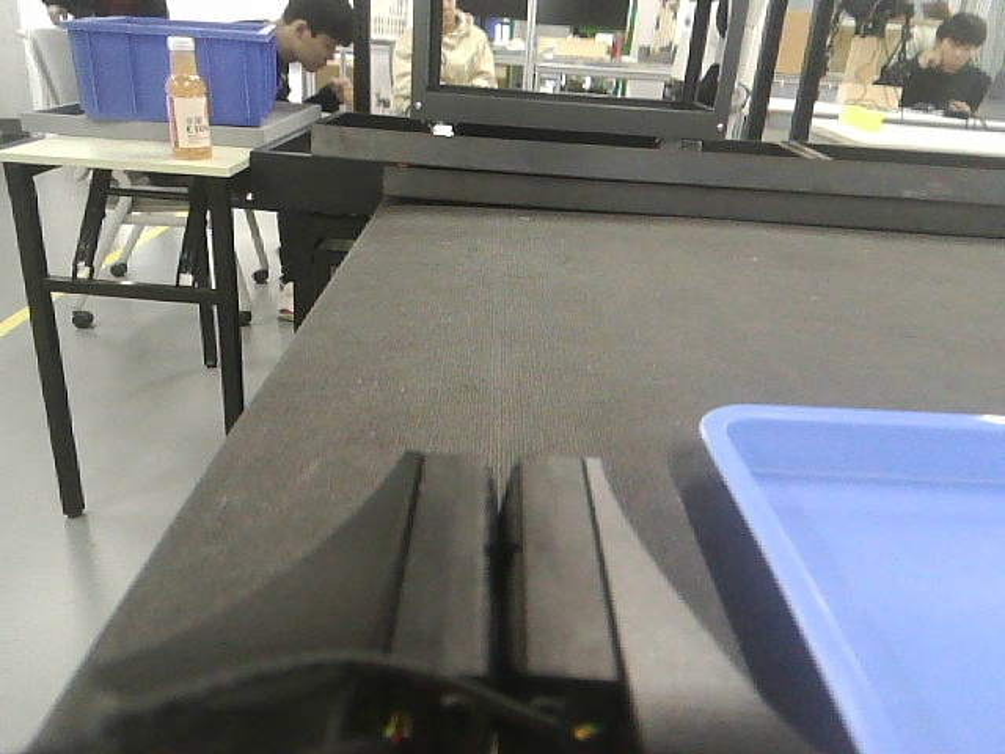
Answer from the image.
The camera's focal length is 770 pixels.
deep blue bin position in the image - column 165, row 71
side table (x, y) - column 127, row 154
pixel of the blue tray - column 880, row 550
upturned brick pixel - not in this picture
